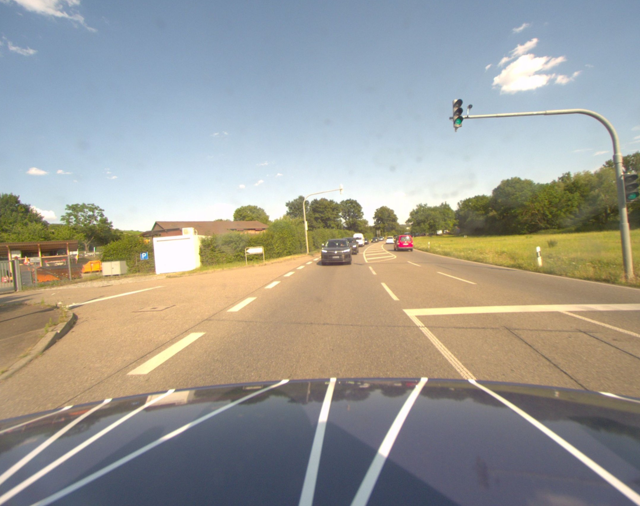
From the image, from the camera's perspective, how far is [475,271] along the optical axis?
12353 millimetres

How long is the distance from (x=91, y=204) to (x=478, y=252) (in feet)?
245

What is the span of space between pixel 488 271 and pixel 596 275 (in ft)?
12.8

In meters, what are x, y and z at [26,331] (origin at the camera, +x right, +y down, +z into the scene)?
(-6.10, 1.62, 6.03)

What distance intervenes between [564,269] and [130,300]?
53.0 ft

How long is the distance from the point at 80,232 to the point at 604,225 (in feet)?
346

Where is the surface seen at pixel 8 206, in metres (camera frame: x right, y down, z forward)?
(-57.98, -8.86, 53.32)

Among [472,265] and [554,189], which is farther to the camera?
[554,189]

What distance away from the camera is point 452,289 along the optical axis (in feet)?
26.8

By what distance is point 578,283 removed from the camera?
8665 millimetres

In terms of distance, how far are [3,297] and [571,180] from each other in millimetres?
105825

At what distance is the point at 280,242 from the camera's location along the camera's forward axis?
26023 millimetres

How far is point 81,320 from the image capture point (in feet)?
24.5

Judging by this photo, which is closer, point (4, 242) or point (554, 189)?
point (4, 242)

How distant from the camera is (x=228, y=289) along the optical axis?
10423 mm

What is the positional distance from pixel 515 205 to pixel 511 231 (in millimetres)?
10811

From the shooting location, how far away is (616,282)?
781 centimetres

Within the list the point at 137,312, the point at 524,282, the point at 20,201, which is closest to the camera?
the point at 137,312

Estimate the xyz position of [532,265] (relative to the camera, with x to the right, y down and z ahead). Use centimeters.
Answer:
(965, 55, 1168)

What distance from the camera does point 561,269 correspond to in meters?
9.99

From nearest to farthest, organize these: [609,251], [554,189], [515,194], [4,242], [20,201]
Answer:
[609,251] < [4,242] < [20,201] < [554,189] < [515,194]

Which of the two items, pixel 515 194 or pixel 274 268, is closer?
pixel 274 268

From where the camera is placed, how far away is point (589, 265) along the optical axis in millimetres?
10158
